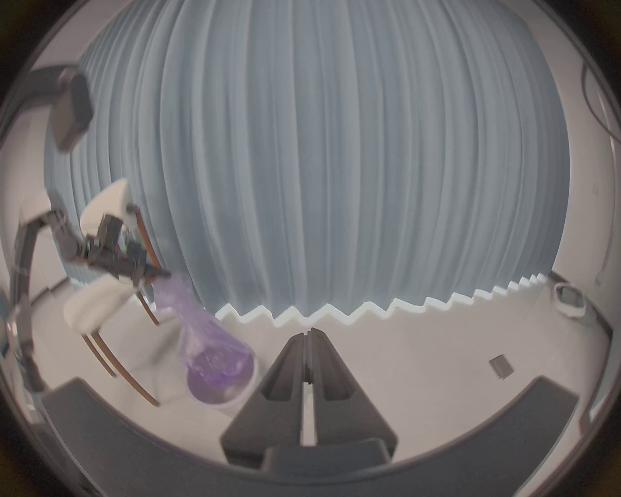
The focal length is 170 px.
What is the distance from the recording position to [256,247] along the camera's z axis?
2.335 ft

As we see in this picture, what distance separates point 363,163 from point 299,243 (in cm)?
38.3

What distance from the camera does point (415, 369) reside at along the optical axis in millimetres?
483

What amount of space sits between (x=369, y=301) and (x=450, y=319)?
0.44 m

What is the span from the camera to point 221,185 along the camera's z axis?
24.31 inches

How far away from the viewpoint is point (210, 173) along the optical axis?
573 mm

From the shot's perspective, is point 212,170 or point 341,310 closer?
point 212,170

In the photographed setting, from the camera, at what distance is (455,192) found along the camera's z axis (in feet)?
1.75

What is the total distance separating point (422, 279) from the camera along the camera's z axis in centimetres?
71.8

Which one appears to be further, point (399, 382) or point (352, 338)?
point (352, 338)

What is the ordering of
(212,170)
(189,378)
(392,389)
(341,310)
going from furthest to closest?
1. (341,310)
2. (212,170)
3. (392,389)
4. (189,378)

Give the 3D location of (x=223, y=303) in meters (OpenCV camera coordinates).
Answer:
(-0.494, 0.309, 0.879)

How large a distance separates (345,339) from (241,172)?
82.4 cm

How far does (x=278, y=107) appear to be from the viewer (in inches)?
19.32

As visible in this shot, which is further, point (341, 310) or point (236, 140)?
point (341, 310)

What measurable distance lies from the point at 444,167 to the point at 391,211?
290 mm

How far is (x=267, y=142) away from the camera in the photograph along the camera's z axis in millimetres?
560

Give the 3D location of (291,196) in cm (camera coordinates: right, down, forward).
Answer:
(-6.5, -19.9, 60.7)

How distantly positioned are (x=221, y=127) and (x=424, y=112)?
78.5cm

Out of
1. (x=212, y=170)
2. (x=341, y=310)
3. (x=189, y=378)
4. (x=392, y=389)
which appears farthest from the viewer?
(x=341, y=310)

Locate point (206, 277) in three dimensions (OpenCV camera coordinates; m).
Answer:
(-0.522, 0.141, 0.765)

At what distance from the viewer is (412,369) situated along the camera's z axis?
0.48m

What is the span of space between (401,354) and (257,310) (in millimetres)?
752
